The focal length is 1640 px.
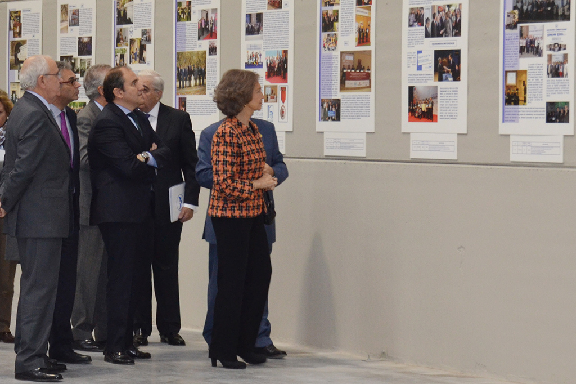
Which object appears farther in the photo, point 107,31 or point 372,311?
point 107,31

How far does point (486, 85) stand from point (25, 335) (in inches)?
120

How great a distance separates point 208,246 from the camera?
42.2 ft

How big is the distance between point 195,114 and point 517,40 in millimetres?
3957

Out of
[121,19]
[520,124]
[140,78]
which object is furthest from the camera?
[121,19]

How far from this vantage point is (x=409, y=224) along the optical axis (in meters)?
10.5

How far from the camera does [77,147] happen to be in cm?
1008

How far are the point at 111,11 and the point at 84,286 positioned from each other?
3399 mm

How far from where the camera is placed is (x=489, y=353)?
9.78m

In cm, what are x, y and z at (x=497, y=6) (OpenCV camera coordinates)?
(122, -108, 960)

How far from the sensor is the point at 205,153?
410 inches

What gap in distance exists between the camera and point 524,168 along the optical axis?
31.1 feet

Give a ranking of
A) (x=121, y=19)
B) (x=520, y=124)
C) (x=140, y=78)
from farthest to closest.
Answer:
(x=121, y=19) → (x=140, y=78) → (x=520, y=124)

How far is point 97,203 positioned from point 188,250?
3208 mm

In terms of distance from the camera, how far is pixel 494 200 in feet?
31.9

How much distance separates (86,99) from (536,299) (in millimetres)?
5853

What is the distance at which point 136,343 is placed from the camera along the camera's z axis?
11389 millimetres

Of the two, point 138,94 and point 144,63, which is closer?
point 138,94

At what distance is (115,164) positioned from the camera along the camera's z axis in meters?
9.68

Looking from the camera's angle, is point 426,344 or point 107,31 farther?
point 107,31

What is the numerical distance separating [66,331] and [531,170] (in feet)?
10.0

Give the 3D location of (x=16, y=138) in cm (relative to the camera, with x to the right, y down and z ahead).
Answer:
(-152, -30, 918)

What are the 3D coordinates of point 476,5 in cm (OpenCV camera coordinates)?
(112, -111, 975)
